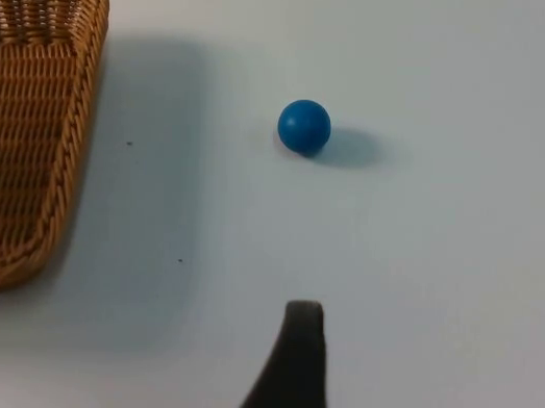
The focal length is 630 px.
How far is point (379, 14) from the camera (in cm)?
64.8
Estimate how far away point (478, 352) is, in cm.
42.5
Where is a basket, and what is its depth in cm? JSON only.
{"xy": [87, 66], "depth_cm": 48.6}
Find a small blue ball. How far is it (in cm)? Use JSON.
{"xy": [303, 126], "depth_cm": 49.7}
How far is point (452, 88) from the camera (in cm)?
58.3
